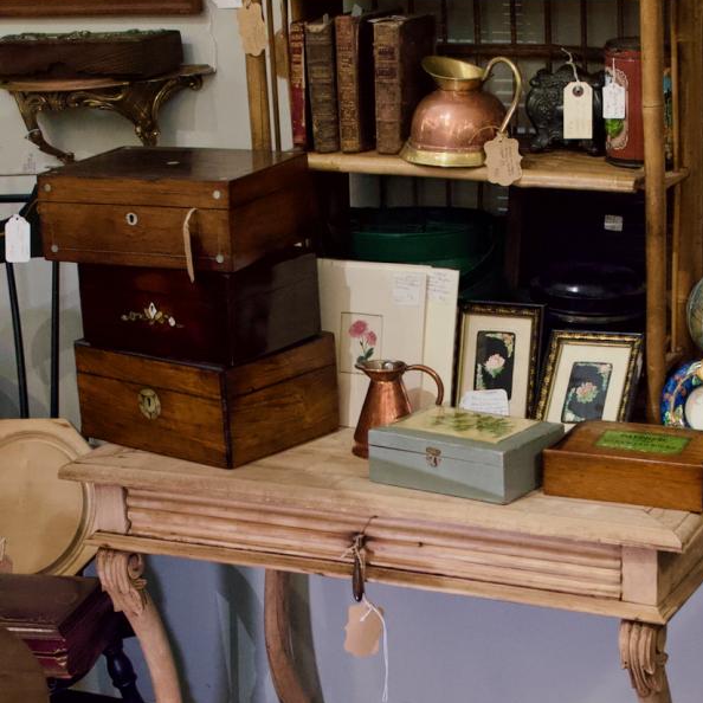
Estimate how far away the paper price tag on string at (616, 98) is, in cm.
241.4
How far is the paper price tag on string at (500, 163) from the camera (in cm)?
246.1
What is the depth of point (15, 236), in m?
2.98
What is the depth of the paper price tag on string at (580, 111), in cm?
250.0
